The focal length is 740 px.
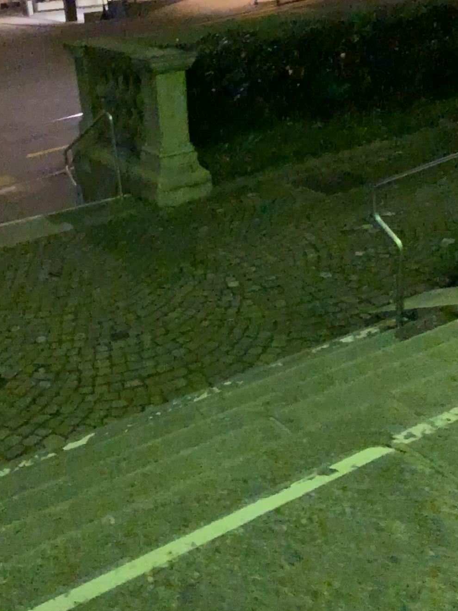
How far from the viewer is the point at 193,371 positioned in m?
4.35

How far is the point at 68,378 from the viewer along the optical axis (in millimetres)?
4393

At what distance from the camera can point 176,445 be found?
3070mm

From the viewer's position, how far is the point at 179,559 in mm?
1934

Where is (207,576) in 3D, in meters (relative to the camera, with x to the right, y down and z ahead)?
(-0.05, 0.68, 1.87)

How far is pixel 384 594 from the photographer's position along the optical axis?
178cm

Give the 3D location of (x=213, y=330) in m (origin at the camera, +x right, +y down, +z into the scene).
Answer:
(-0.10, 0.16, 4.82)

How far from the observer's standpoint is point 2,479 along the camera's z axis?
3.25 metres

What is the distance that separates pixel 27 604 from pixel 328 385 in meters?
1.73

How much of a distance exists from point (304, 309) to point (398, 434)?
252 cm

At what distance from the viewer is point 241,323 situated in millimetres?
4862

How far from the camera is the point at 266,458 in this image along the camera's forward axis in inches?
101

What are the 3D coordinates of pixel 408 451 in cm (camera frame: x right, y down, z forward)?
(54, 44, 228)

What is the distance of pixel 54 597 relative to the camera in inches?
72.4
